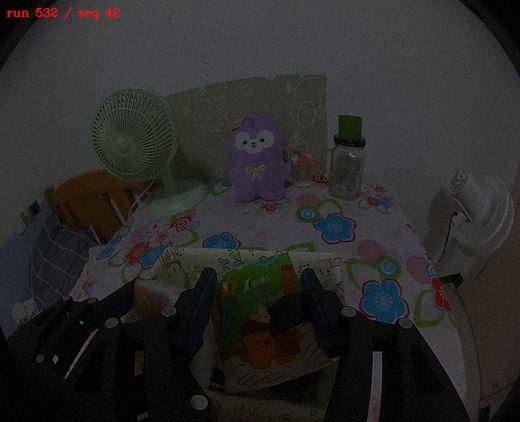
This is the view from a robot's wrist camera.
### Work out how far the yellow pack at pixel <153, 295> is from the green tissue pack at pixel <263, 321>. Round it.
7 cm.

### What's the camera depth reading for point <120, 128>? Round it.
29 cm.

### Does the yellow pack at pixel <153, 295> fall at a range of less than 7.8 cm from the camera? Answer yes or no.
No.

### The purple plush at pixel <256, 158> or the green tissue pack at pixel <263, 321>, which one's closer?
The green tissue pack.

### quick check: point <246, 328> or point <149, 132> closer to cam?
Point <246, 328>.

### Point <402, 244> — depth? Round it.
30 cm.

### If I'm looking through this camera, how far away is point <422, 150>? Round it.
43 cm.

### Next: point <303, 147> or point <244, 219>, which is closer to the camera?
Point <244, 219>.

